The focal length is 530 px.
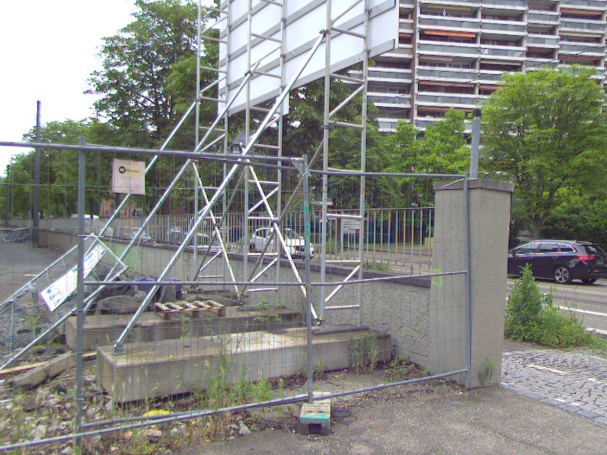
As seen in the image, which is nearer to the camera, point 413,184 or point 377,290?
point 377,290

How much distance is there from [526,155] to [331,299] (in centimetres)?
2127

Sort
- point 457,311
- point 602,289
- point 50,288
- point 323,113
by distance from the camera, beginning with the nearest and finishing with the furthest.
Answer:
point 457,311, point 323,113, point 50,288, point 602,289

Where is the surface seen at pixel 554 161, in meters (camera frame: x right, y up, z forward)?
(12.47, 3.17, 26.36)

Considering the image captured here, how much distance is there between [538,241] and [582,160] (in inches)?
338

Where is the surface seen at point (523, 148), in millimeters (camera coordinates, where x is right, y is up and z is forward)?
(11010, 3774, 26584)

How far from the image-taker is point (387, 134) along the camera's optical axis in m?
52.4

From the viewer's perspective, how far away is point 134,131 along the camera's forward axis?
25501mm

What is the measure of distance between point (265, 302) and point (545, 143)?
26.0 m

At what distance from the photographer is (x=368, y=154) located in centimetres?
4025

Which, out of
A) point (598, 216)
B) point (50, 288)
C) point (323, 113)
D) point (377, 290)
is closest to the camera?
point (323, 113)

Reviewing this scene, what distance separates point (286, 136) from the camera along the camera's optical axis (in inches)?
677

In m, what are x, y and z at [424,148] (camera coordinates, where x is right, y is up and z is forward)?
(11.36, 7.09, 49.93)

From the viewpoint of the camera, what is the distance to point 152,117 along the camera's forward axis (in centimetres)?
2683

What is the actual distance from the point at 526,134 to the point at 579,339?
2375 cm

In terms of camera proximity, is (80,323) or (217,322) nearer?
(80,323)

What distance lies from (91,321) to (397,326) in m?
3.52

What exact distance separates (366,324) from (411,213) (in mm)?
1871

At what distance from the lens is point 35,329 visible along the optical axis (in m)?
6.62

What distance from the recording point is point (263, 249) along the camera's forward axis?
783 centimetres

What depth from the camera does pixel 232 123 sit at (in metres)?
18.7

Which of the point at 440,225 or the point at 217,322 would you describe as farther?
the point at 217,322

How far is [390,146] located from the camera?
5237 cm
